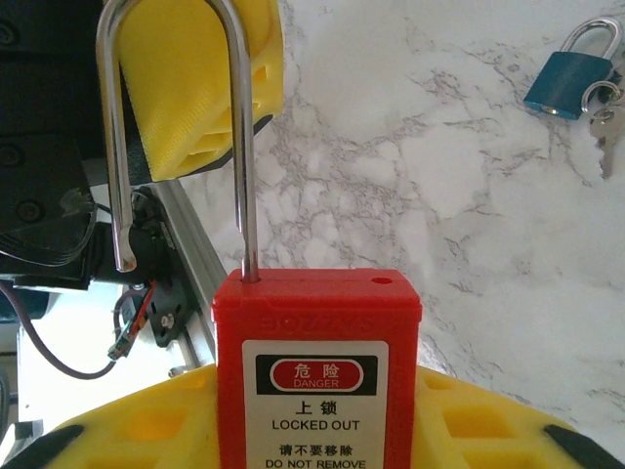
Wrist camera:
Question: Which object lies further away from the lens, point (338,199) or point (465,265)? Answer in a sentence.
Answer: Given point (338,199) and point (465,265), the farther one from the lens is point (338,199).

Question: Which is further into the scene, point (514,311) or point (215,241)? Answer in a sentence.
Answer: Measured from the camera, the farther of point (514,311) and point (215,241) is point (215,241).

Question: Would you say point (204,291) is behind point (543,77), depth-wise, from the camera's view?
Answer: yes

